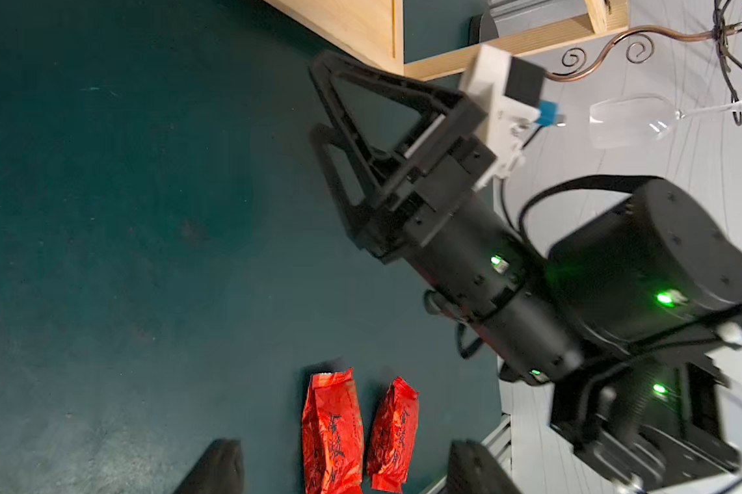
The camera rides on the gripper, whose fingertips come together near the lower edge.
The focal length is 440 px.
1. How far left or right should I steer the arm to line up with the red bag at (331, 411) in mm? Return JSON. Use signs: + is left.
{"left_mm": 13}
2. From the tips of the fingers, how far forward along the approach axis is the red bag at (331, 411) in mm? Return JSON.
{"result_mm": 185}
